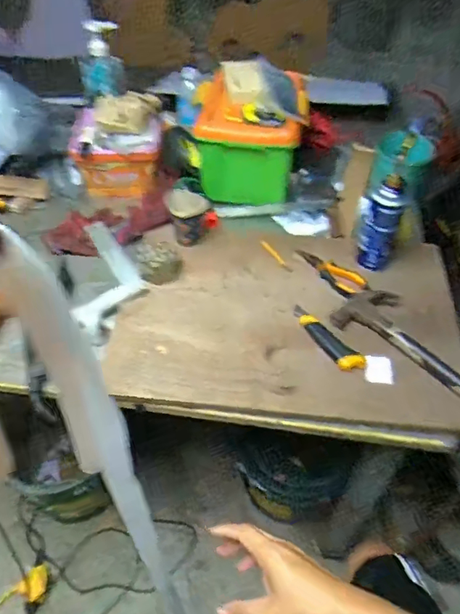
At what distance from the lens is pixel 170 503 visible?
1.398 metres

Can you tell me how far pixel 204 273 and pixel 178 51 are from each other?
61.59 inches

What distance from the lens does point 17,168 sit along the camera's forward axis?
1.111 meters

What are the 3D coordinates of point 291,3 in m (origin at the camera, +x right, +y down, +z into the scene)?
(0.222, -1.099, 1.785)

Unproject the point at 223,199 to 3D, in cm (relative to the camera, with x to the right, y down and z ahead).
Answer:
(-1.5, -22.9, 105.4)

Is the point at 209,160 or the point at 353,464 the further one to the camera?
the point at 353,464

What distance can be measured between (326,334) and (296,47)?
1403 mm

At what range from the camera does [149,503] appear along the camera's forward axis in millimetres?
1400

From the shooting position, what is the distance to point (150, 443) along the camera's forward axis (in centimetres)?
141.8

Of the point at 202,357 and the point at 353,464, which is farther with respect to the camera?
the point at 353,464

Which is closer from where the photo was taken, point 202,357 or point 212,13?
point 202,357

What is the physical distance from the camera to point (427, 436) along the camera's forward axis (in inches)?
29.39

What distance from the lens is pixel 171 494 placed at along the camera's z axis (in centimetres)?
140.1

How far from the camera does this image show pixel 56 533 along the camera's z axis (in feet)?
4.345

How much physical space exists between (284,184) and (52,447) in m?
0.962

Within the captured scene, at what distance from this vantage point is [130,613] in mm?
1258

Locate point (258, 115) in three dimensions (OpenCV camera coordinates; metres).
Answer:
(0.059, -0.398, 1.022)

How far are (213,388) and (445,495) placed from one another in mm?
670

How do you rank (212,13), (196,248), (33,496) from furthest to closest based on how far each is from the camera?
(212,13), (33,496), (196,248)

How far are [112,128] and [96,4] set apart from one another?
1.337 metres

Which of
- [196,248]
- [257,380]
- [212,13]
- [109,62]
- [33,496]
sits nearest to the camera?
[257,380]

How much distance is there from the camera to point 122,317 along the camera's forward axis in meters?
0.895

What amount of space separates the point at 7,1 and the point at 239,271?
1910 mm
